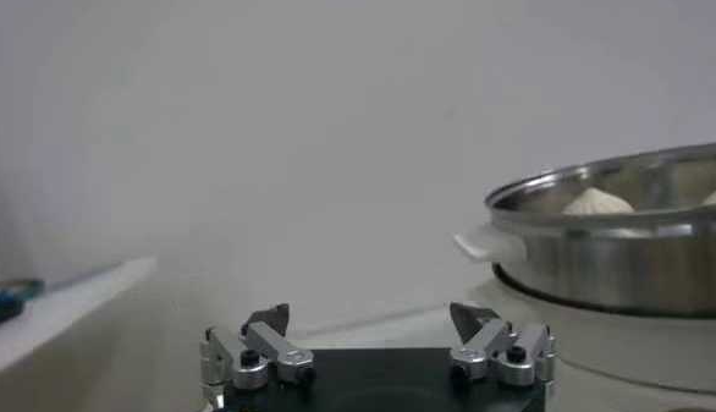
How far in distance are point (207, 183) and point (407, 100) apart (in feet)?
1.196

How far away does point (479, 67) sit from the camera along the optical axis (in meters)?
0.665

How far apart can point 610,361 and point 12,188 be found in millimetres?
875

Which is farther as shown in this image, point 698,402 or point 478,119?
point 478,119

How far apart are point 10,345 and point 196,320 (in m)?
0.400

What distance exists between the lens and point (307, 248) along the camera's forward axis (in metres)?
0.693

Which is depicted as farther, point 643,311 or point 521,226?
point 521,226

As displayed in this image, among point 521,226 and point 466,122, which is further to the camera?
point 466,122

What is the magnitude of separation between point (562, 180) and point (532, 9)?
1.093 ft

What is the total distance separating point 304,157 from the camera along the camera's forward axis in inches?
26.65

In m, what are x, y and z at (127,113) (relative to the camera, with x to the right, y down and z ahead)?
(-0.385, -0.154, 0.661)

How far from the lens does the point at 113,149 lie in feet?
2.186

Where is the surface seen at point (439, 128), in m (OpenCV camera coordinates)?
(0.135, -0.128, 0.677)

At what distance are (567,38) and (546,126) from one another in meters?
0.142

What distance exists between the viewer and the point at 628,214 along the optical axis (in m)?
0.265

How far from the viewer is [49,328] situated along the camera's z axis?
35.3 cm

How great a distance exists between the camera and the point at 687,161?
0.452 m

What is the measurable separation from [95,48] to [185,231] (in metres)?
0.331

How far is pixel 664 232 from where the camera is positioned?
0.836ft

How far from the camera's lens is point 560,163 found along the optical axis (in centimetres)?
68.9

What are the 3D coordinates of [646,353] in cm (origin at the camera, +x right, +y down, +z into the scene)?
(20.2, 10.3, 27.9)
